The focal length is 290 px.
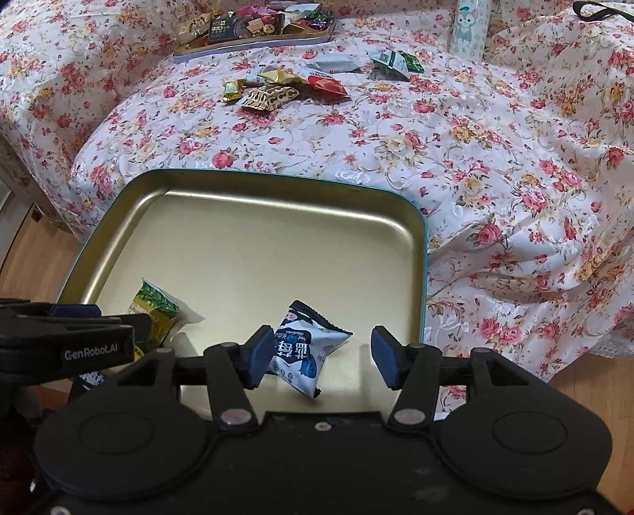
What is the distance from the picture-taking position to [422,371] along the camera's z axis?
76 mm

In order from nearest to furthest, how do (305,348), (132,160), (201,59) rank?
(305,348)
(132,160)
(201,59)

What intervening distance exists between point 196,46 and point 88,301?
478 mm

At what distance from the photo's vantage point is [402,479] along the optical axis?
39 millimetres

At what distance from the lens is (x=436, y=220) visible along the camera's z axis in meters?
0.249

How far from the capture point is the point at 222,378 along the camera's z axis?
2.80 inches

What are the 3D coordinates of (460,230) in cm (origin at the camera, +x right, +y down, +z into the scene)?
(11.8, -2.6, 23.9)

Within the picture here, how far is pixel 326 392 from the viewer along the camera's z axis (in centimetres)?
19.6

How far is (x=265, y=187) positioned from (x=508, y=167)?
0.261 meters

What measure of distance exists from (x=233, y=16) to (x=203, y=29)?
8.7 centimetres

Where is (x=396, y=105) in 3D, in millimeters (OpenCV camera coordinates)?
(86, -189, 318)

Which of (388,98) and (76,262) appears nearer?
(76,262)

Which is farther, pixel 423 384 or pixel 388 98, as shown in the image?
pixel 388 98

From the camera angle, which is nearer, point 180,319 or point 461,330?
point 180,319

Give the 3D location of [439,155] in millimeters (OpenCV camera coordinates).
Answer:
(118, -109, 277)

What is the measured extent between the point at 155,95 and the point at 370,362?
485mm

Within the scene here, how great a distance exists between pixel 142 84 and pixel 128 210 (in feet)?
1.092

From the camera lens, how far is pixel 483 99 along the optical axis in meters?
0.310

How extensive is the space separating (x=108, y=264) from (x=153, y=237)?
0.199 feet

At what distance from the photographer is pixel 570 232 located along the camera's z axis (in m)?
0.231

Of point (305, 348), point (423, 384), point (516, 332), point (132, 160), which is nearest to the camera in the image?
point (423, 384)

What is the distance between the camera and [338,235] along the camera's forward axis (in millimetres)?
259

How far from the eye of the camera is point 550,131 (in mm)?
268
